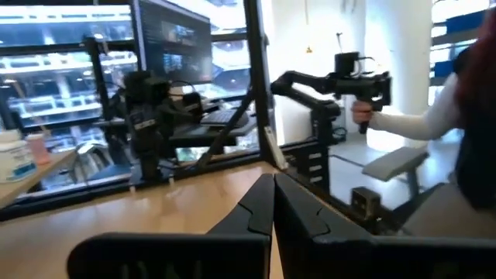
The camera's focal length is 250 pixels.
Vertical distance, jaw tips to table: 235 millimetres
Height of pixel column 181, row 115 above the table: 201 millimetres
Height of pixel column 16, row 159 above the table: 180 millimetres
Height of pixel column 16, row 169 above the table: 164 millimetres
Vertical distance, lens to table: 286 millimetres
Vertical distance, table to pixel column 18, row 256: 0 millimetres
